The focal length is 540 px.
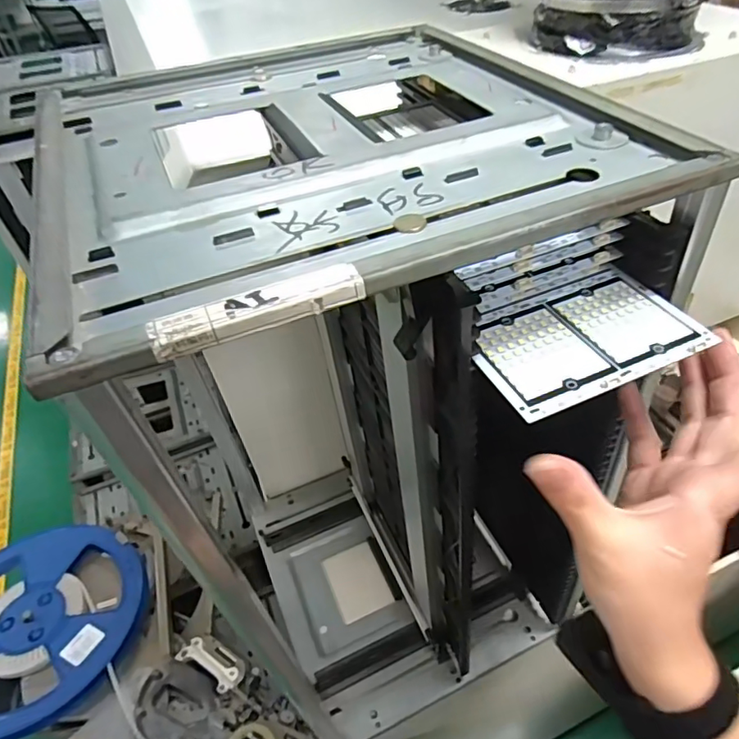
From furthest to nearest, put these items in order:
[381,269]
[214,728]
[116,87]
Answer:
[214,728]
[116,87]
[381,269]

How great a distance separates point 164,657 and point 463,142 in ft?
2.610

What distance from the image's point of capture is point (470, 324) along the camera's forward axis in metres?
0.253

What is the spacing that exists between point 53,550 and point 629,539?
937 millimetres

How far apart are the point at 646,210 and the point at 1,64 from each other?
1789mm

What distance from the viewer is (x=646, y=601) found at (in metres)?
0.236

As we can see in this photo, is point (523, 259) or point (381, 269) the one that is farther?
point (523, 259)

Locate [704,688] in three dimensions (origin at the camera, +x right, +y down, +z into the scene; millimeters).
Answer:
(164, 156, 240)

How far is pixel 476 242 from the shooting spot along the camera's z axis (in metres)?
0.223

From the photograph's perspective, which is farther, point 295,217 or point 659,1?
point 659,1

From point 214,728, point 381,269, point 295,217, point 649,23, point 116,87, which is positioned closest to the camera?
point 381,269

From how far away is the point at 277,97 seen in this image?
0.394 meters

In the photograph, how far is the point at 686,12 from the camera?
64.1 centimetres

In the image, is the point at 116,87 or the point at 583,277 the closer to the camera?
the point at 583,277

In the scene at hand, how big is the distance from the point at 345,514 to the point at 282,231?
1.838 feet

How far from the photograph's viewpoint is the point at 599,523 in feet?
0.770

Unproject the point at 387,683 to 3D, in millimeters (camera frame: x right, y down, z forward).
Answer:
(23, 362, 602)

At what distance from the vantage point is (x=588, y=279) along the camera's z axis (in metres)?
0.310

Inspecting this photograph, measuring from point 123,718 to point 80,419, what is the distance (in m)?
0.736

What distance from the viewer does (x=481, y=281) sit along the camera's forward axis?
28.9 centimetres

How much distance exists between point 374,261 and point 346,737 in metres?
0.552

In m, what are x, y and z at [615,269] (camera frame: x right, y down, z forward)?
(0.147, -0.059, 0.313)

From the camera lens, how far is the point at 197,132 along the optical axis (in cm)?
58.1
